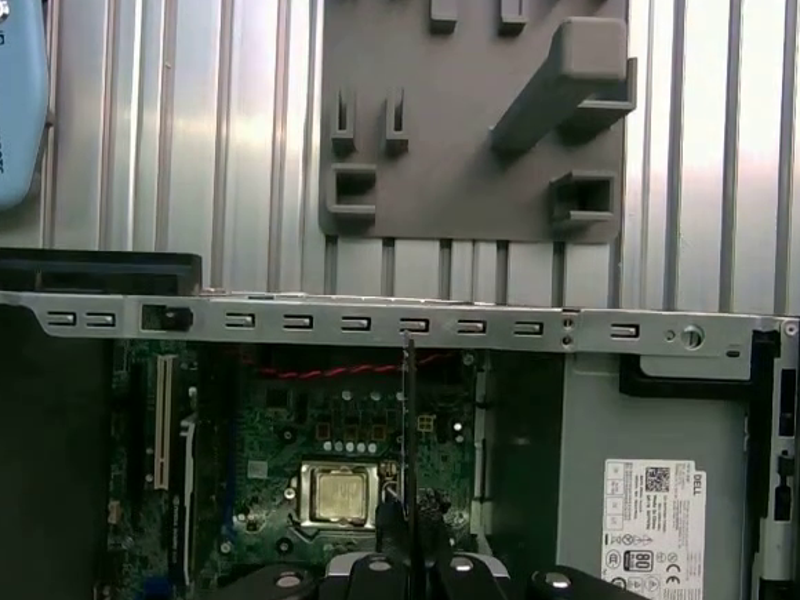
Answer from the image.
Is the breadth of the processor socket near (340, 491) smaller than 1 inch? no
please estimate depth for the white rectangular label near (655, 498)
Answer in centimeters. 22.4 centimeters
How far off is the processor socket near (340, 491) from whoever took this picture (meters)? 0.359 meters
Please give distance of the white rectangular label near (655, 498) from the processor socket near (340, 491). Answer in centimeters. 19.8 centimeters
